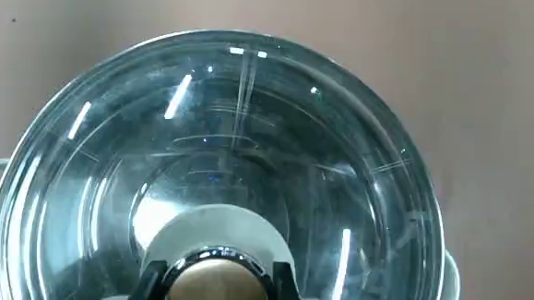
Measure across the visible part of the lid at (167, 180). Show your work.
True size ≈ 22.1 cm
Opposite edges: (3, 177), (431, 187)
Size in the image = √((431 − 3)² + (187 − 177)²) = 428 px
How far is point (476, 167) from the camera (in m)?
0.34
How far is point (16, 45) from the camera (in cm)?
32.0
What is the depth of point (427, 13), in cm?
34.1
